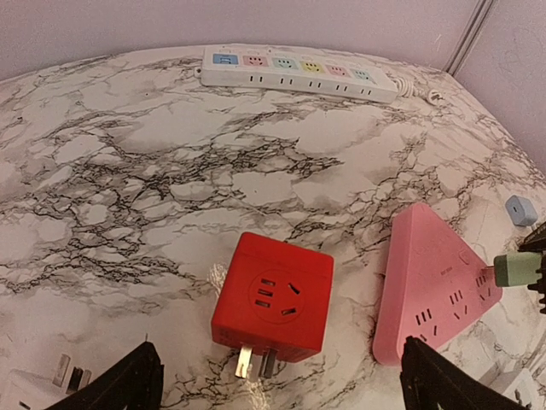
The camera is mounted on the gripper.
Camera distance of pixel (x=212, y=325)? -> 138 millimeters
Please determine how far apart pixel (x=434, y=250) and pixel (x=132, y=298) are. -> 237 millimeters
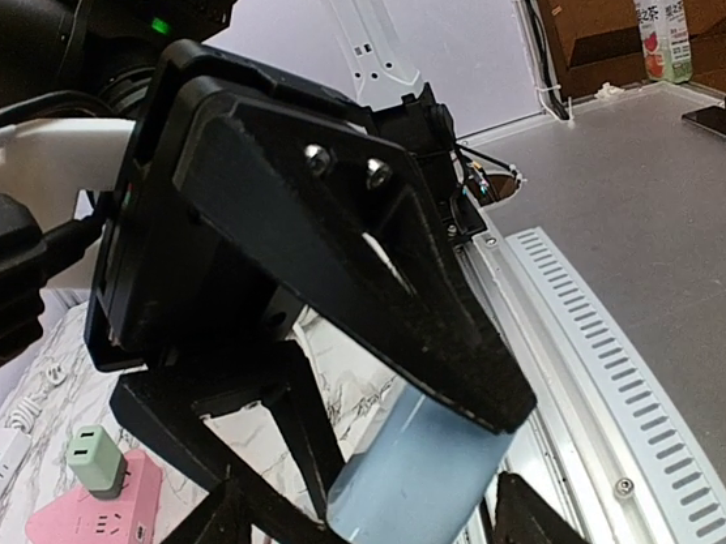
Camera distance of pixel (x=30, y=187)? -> 76 millimeters
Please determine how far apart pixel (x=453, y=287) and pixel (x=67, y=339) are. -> 802 millimeters
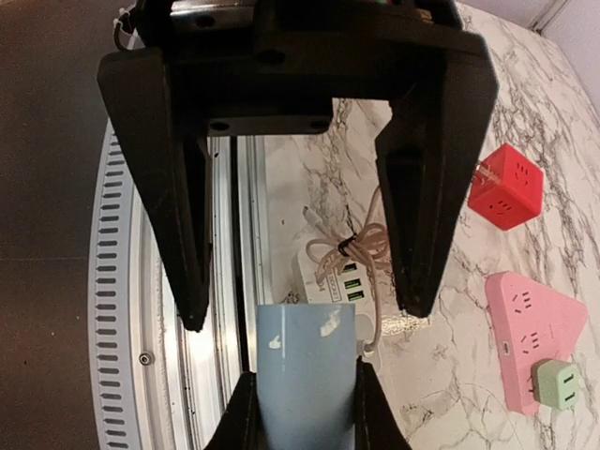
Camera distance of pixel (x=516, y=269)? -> 297 millimeters
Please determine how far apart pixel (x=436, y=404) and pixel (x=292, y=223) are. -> 212 millimeters
